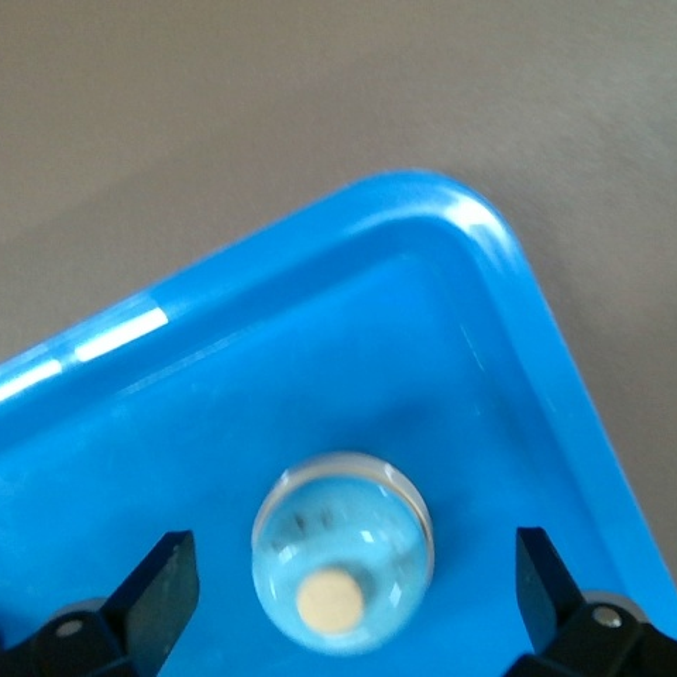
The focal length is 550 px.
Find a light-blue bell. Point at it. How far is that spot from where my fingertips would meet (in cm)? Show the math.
Where the fingertips would meet: at (354, 539), depth ≈ 16.4 cm
Light-blue bell: at (343, 550), depth ≈ 16.8 cm
Forward = object depth − fingertip depth = 16.8 − 16.4 = 0.4 cm
Right of the fingertips ≈ -0.4 cm
Down from the fingertips ≈ 0.5 cm
Straight-line distance = √(forward² + right² + down²) = √(0.4² + (-0.4)² + 0.5²) = 0.8 cm
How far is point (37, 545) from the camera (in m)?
0.21
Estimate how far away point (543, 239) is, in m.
0.19
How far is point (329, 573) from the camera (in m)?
0.16
